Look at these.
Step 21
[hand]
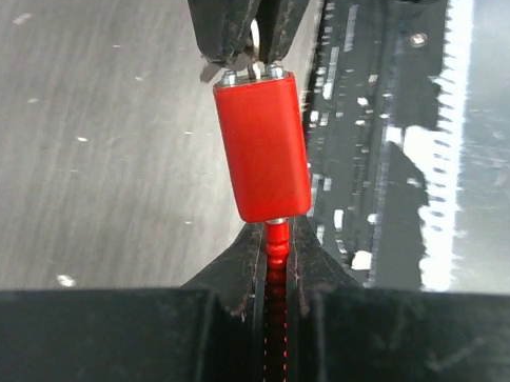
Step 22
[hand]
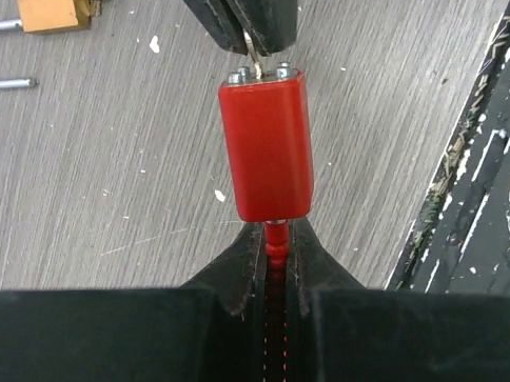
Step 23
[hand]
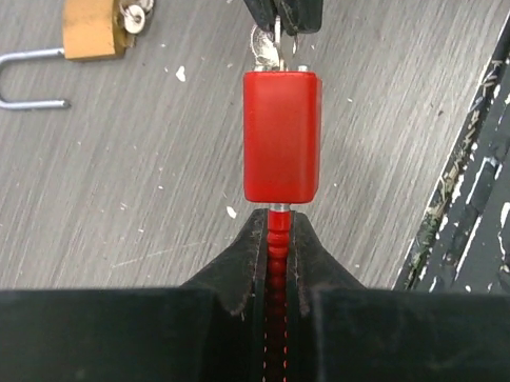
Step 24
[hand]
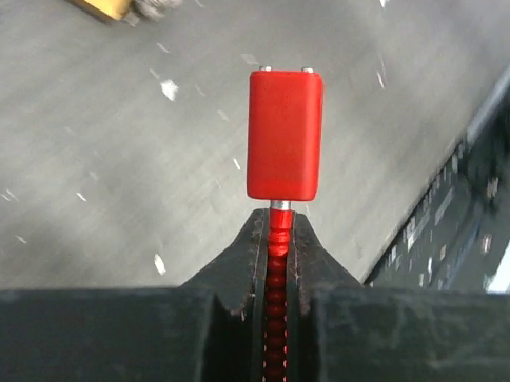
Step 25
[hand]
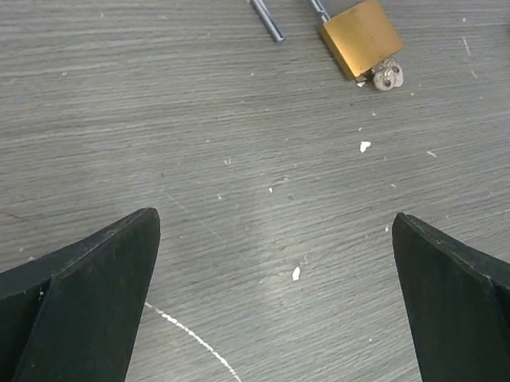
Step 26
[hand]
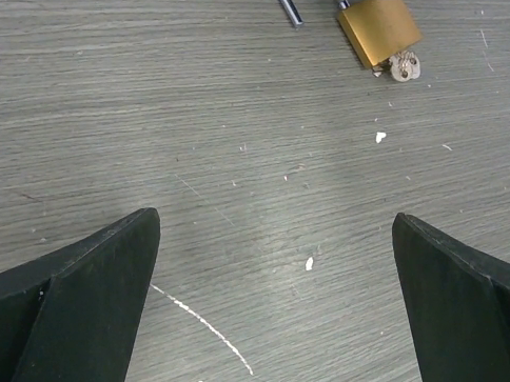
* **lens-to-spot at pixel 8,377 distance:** 2.8 in
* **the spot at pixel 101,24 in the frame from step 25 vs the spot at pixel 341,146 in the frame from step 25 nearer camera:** The spot at pixel 101,24 in the frame from step 25
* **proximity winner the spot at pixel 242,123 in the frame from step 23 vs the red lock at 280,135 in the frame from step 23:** The red lock at 280,135 in the frame from step 23
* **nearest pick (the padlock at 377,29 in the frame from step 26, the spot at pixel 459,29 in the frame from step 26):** The padlock at 377,29 in the frame from step 26
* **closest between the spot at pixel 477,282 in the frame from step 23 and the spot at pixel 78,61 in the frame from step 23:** The spot at pixel 477,282 in the frame from step 23
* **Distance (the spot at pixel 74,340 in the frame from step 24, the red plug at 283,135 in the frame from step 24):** 2.8 in
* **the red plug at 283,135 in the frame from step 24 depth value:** 3.8 in
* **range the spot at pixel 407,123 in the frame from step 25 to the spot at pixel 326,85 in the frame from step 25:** 3.0 in
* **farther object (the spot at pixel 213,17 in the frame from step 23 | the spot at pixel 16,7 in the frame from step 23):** The spot at pixel 16,7 in the frame from step 23
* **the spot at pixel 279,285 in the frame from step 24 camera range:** 3.7 in
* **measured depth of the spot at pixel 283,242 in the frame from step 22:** 4.1 in
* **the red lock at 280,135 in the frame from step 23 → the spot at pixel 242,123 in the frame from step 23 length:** 7.6 in
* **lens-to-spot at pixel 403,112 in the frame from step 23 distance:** 9.9 in
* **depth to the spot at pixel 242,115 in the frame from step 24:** 11.0 in
